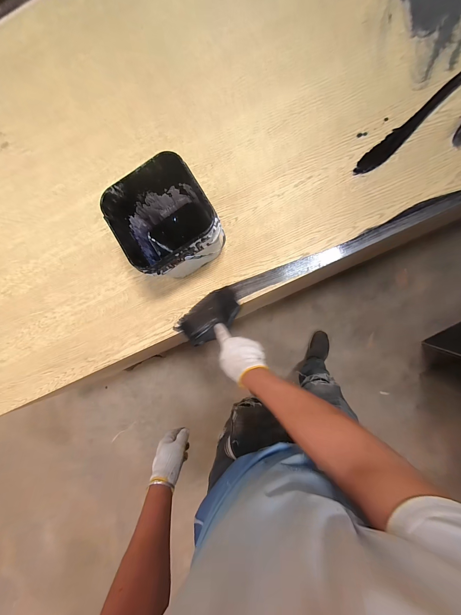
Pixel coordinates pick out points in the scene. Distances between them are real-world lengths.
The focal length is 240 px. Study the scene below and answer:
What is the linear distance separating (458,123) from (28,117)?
4.054 feet

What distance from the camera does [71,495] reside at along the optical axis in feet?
4.683

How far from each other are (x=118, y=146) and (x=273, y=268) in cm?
60.5

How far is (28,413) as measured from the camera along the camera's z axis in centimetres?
140.6

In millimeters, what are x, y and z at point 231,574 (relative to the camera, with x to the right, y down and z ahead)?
(1, 257, 233)

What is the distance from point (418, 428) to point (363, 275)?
774 millimetres

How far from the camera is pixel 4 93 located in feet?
2.591

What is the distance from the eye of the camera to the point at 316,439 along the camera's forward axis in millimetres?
361

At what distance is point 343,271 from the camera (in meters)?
1.222

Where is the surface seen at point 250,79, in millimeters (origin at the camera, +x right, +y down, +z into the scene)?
(56, -637, 675)

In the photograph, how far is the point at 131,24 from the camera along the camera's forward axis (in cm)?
74.9

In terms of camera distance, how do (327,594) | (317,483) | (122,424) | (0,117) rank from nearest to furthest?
(327,594) < (317,483) < (0,117) < (122,424)

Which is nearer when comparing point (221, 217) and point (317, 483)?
point (317, 483)

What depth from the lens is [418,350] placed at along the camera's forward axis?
116.1 centimetres

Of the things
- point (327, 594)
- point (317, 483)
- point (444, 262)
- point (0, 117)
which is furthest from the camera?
point (444, 262)

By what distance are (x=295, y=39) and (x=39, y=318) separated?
108.3 cm

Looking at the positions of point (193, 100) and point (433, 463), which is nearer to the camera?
point (193, 100)

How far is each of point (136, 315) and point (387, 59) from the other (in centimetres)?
94.9

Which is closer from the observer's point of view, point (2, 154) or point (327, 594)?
point (327, 594)

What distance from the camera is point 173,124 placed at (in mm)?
720

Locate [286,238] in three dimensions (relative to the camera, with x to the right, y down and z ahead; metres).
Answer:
(0.150, -0.186, 0.650)

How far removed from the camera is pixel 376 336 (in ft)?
4.015

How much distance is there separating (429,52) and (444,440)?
1495 mm
